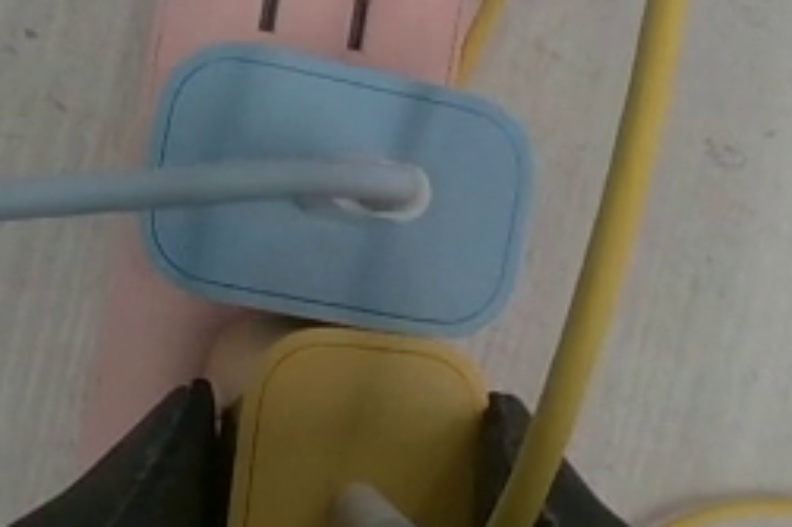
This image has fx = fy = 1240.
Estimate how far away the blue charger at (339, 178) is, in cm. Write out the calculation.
Physical span ≈ 2.6 cm
Edge pixels: (310, 317), (364, 67)
Span in the image = sqrt((364 - 310)^2 + (317 - 67)^2) = 256 px
Depth = focal length * physical span / span in the image = 1240 * 2.6 / 256 = 12.6 cm
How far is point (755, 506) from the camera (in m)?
0.213
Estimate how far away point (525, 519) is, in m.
0.104
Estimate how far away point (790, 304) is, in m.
0.213
